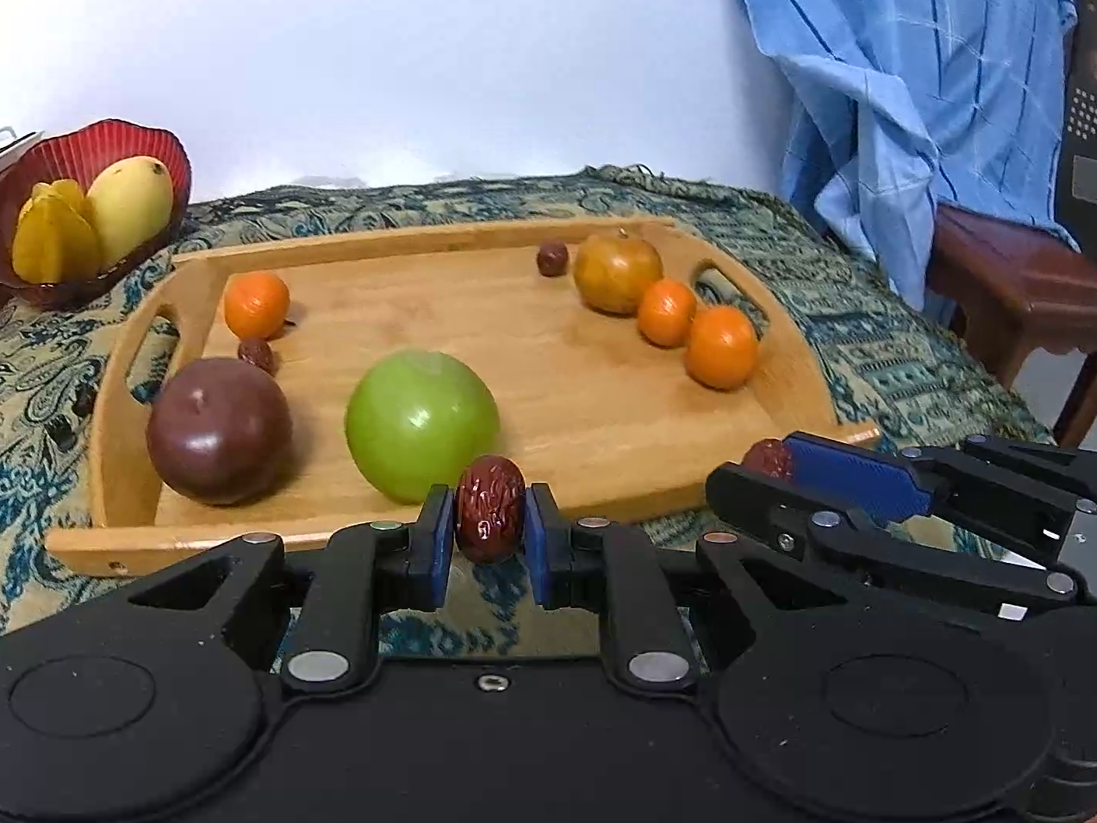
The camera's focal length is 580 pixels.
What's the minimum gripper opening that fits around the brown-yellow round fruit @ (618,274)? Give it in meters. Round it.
~0.05 meters
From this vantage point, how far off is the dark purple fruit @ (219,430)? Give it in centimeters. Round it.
~21 centimeters
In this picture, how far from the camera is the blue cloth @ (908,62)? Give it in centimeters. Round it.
~52 centimeters
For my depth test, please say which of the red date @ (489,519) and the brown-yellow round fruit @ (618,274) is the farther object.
The brown-yellow round fruit
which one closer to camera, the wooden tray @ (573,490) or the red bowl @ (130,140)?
The wooden tray
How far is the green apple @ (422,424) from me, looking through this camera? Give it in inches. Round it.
~8 inches
